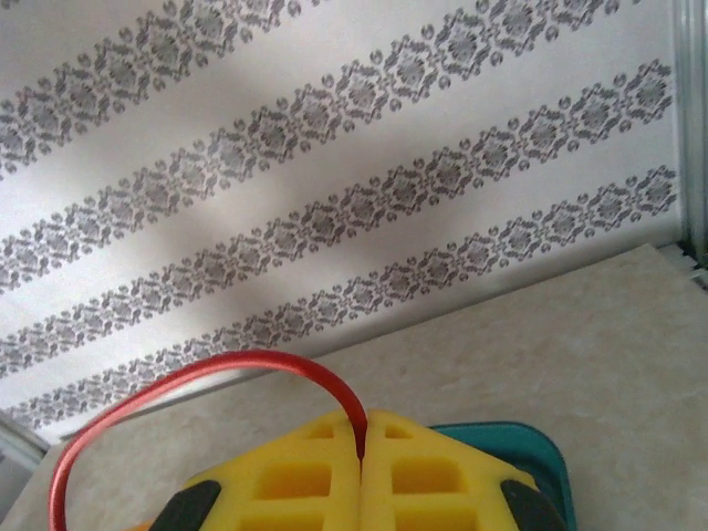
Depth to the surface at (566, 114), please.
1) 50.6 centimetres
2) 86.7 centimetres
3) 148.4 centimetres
1
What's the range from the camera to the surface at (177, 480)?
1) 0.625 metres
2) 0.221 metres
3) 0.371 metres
1
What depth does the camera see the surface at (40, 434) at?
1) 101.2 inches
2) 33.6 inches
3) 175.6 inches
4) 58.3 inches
2
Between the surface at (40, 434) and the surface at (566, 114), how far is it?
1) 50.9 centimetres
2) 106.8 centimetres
2
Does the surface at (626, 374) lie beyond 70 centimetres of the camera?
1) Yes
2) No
2
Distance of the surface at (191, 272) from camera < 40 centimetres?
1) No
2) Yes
1
